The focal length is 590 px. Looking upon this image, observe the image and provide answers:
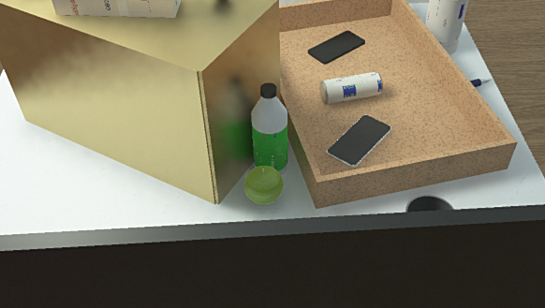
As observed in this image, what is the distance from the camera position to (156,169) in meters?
1.15

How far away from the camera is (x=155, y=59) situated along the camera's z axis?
0.93m

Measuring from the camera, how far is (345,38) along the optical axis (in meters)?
1.48

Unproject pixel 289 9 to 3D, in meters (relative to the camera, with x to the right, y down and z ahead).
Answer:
(0.044, -0.364, 1.482)

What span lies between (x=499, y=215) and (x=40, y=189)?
883 millimetres

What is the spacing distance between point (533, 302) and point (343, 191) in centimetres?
43.4

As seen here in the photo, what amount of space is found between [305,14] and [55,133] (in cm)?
67.5

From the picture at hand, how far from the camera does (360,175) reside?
1071 millimetres

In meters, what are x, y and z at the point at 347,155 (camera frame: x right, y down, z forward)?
(0.153, 0.004, 1.189)

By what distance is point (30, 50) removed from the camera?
1.10 m

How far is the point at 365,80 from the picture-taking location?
129.2cm

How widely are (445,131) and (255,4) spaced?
500mm

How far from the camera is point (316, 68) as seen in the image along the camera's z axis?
1409 millimetres

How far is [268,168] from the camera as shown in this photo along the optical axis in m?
1.09

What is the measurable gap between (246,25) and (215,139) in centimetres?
19.9

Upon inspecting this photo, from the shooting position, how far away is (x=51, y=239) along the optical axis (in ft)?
1.95

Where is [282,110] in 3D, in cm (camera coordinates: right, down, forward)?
(1.8, -7.9, 107.3)

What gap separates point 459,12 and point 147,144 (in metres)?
0.78
